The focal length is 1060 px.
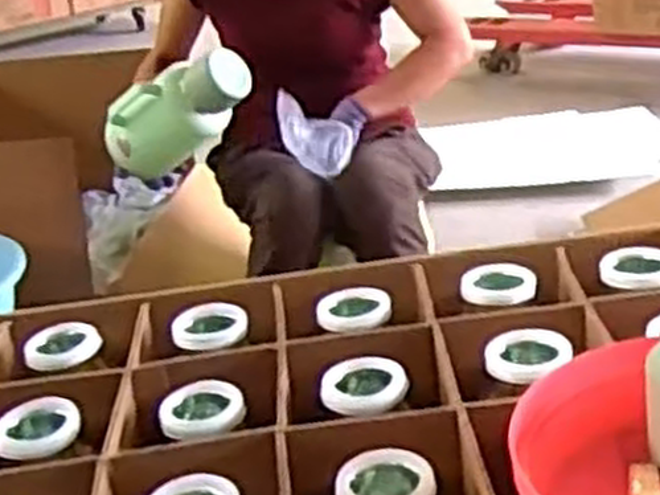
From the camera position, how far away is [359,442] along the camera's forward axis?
66.4 cm

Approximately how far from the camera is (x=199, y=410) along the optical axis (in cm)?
70.3

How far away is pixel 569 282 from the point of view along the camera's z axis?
824mm

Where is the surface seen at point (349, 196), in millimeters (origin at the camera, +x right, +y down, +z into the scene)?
(26, -69, 1420)

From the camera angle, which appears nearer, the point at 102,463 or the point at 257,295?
the point at 102,463

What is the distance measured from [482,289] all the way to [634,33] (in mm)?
2138

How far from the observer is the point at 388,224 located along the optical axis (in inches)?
57.30

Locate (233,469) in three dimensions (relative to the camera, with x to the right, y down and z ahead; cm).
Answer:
(-5.7, 13.0, 63.2)

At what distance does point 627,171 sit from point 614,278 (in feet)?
5.469

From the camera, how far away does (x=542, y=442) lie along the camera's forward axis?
577 mm

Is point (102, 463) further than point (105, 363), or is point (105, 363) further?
point (105, 363)

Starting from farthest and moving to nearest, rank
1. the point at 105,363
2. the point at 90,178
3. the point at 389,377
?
the point at 90,178
the point at 105,363
the point at 389,377

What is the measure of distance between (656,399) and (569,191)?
1865 mm

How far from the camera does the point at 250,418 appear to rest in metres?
0.700

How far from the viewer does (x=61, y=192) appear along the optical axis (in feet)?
4.743

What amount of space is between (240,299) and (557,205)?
61.01 inches

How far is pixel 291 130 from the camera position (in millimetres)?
1510

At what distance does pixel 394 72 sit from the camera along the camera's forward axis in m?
1.640

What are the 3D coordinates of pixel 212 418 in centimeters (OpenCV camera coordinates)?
(-7.7, 11.2, 70.2)

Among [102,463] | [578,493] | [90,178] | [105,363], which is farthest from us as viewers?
[90,178]

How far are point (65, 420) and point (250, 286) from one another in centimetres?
18.9

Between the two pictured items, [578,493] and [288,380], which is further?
[288,380]

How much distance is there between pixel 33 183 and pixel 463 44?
2.267ft
